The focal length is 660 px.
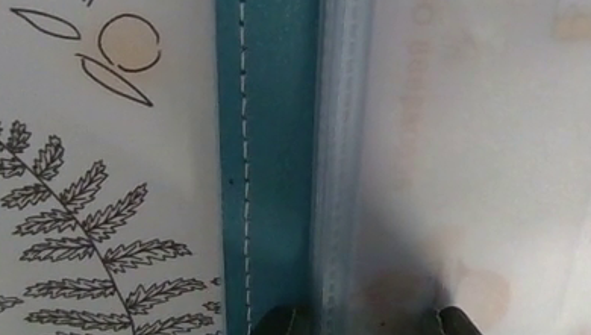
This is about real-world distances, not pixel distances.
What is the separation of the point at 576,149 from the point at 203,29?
5.2 cm

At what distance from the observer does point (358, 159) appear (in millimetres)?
84

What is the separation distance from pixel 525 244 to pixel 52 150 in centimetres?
6.4

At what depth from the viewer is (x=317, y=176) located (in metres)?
0.088

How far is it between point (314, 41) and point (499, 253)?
1.57 inches

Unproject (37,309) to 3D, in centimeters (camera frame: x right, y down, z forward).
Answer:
(-3.5, 1.9, 9.4)

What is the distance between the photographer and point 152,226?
9.2 centimetres

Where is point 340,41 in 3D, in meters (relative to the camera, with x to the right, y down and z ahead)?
(0.006, -0.015, 0.078)

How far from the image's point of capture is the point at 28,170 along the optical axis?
0.086 meters

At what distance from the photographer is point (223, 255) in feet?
0.310

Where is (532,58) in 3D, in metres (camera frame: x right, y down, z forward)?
(0.030, -0.014, 0.079)

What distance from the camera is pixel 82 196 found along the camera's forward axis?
0.291ft

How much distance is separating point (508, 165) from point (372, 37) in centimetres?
2.6

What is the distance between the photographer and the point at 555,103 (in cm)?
8.2

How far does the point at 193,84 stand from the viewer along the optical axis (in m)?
0.084

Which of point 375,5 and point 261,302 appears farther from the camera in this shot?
point 261,302

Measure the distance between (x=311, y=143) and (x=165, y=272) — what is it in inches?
1.10

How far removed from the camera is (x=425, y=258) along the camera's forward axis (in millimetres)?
91

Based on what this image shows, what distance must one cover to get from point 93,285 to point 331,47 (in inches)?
1.83
